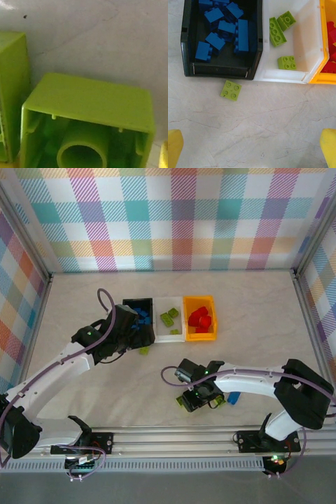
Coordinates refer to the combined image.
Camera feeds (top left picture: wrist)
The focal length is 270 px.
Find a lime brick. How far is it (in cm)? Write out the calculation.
Pixel: (83, 99)
Opposite edges: (21, 134), (148, 157)
Span in pixels = sqrt((148 - 21)**2 + (157 - 134)**2) = 129 px
Real span ~ 3.2 cm
Depth = focal length * real span / span in pixels = 270 * 3.2 / 129 = 6.7 cm
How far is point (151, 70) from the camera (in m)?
0.080
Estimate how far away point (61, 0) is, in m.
0.076
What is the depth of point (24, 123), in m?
0.067
